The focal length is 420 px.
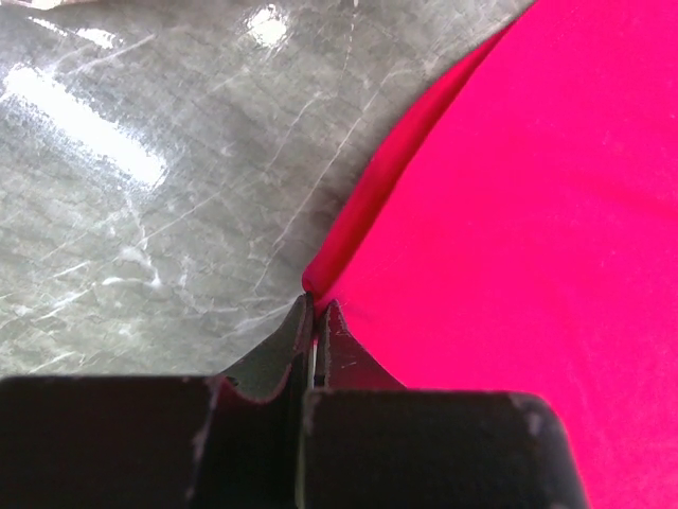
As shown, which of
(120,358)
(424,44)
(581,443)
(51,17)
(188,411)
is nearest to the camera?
(188,411)

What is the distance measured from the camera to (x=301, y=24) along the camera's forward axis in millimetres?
164

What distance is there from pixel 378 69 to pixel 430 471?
0.177 metres

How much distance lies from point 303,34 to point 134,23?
0.206ft

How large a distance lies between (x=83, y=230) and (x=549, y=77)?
21.9cm

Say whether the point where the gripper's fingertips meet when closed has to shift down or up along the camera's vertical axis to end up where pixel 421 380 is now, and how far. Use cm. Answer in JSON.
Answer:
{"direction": "down", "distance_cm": 4.9}

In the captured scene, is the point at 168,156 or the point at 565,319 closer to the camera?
the point at 168,156

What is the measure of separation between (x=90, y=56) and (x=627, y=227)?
265mm

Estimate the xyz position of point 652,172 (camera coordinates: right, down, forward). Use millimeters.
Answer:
(164, -44, 214)

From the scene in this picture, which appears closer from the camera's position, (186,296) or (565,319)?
(186,296)

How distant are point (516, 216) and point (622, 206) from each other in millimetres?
62

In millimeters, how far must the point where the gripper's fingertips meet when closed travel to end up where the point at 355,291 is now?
53

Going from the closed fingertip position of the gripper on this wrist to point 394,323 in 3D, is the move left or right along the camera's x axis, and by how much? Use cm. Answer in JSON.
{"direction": "right", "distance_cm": 3.5}

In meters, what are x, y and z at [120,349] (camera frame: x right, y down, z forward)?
(-0.105, 0.044, 0.198)

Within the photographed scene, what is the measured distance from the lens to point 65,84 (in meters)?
0.152

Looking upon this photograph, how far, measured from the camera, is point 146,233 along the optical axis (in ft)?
0.592

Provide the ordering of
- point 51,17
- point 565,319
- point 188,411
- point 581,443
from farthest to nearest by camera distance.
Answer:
1. point 581,443
2. point 565,319
3. point 51,17
4. point 188,411

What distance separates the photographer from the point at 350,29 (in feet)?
0.554

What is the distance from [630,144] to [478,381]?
14.7cm

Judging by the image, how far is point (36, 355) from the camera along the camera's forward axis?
0.190 metres

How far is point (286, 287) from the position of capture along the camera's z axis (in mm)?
207

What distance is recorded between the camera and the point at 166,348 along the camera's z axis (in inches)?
8.04

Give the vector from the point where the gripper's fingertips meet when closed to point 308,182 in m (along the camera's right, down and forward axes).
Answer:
(-0.007, -0.051, 0.040)

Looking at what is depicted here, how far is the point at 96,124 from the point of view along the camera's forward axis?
0.524 feet

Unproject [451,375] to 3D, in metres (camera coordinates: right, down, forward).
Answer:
(0.063, 0.065, 0.228)

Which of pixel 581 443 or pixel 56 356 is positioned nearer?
pixel 56 356

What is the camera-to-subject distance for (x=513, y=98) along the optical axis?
18.9 centimetres
